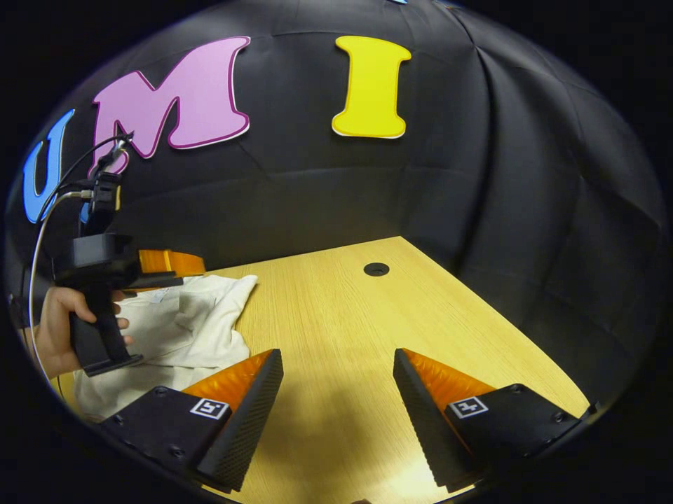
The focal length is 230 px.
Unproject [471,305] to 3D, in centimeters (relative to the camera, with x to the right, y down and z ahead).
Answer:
(24.5, 10.8, 34.7)

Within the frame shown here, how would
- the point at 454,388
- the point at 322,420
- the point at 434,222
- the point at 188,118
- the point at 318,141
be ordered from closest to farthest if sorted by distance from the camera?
the point at 454,388 < the point at 322,420 < the point at 188,118 < the point at 318,141 < the point at 434,222

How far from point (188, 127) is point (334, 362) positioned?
496 mm

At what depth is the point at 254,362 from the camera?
0.120 meters

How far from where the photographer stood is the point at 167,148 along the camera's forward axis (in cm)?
28.6

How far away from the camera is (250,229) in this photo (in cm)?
47.9

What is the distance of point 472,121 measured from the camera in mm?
422

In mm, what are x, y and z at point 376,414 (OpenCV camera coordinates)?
(46, 206, 189)

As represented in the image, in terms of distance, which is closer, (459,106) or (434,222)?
(459,106)

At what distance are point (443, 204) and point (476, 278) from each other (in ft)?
0.913

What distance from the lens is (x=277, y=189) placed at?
1.420 feet

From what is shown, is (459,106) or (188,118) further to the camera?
(459,106)

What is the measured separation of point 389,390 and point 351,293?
0.733 feet

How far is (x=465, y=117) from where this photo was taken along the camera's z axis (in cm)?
41.5

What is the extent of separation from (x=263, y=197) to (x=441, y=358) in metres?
0.450

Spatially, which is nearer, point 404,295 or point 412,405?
point 412,405

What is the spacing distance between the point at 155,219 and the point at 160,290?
0.210 meters

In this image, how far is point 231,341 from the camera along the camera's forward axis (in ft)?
0.948

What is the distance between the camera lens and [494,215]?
0.505 meters

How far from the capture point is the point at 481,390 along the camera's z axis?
74 millimetres

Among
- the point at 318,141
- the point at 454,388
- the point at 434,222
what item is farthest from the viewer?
the point at 434,222

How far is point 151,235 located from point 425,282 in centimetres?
61.3

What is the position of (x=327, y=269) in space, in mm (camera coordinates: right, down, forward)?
(-21, 44, 506)
